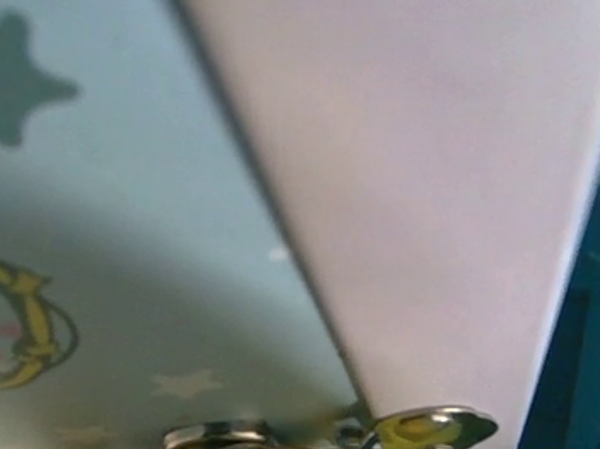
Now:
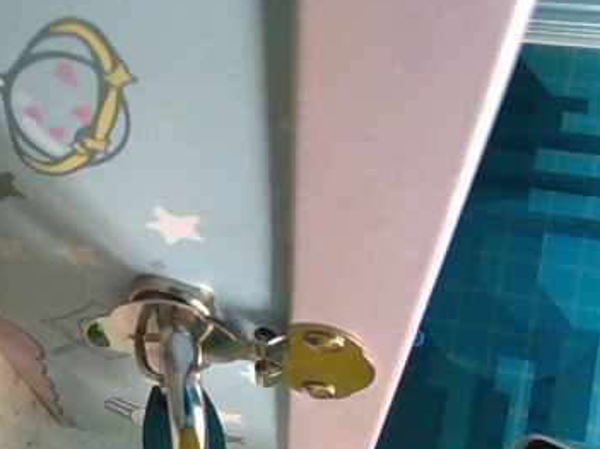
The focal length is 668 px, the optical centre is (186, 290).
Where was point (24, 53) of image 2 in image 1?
moved
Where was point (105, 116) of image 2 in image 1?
moved
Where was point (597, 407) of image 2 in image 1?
out of view
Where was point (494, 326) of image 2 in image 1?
out of view
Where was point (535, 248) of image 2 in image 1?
out of view
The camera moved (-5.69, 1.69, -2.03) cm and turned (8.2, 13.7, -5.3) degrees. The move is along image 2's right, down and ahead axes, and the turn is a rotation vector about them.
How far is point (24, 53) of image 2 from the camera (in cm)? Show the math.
Same point in image 1: it moved, so can't triangulate
Estimated depth ~ 5.9 cm
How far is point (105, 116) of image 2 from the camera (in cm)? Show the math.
Same point in image 1: it moved, so can't triangulate
Estimated depth ~ 6.3 cm
